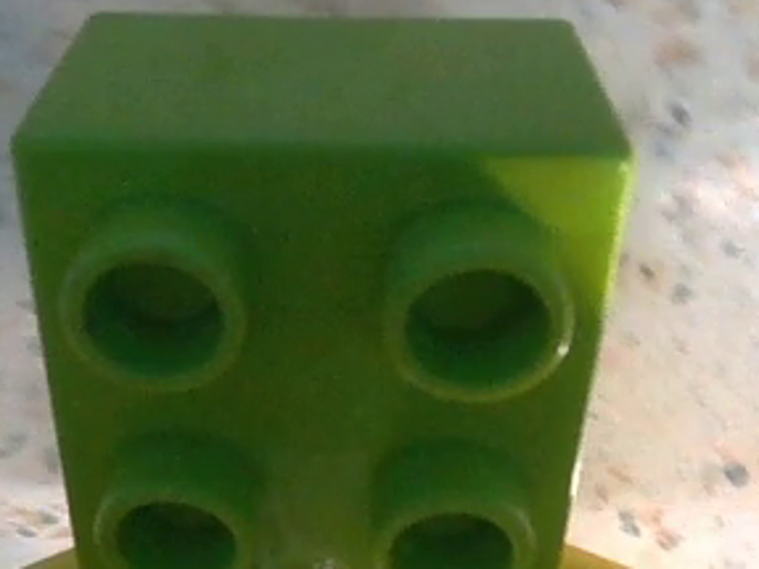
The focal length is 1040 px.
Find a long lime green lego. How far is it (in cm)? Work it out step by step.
Position in the image: (321, 242)
Opposite edges: (56, 430), (580, 430)
Size in pixels = 580 - 56 = 524 px
Physical size: about 3.2 cm
Depth = focal length * physical size / size in pixels = 1040 * 3.2 / 524 = 6.4 cm
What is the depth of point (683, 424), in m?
0.100
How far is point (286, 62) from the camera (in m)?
0.064
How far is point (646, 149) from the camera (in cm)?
8.9
